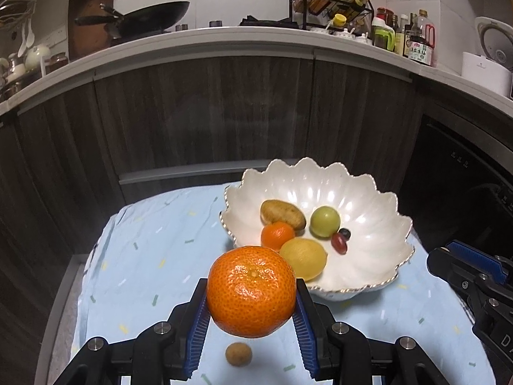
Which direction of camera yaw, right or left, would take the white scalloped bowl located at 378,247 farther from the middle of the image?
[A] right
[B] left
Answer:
B
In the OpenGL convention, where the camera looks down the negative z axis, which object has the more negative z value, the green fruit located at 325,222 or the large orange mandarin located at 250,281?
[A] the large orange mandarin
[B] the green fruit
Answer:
B
